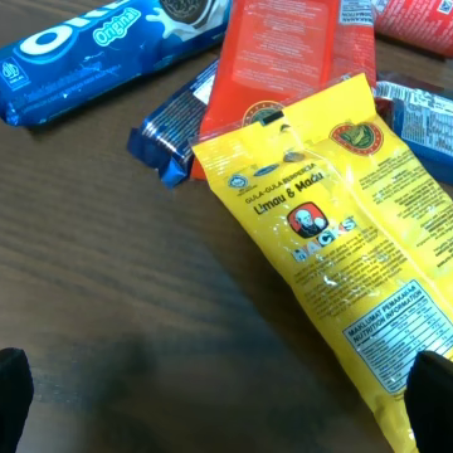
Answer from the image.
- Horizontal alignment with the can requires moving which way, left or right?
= right
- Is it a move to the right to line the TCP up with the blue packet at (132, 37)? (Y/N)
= N
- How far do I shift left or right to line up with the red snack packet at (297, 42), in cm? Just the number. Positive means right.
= 4.7
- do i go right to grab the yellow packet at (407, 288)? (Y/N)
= Y
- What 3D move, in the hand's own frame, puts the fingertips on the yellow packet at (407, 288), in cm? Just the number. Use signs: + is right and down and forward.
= 8.4, 3.0, 7.6
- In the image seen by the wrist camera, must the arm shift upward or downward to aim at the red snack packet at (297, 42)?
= up
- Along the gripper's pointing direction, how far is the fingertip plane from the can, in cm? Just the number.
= 23.8
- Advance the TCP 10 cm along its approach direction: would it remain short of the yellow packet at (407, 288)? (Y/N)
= N
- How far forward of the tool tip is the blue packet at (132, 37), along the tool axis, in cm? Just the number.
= 17.8
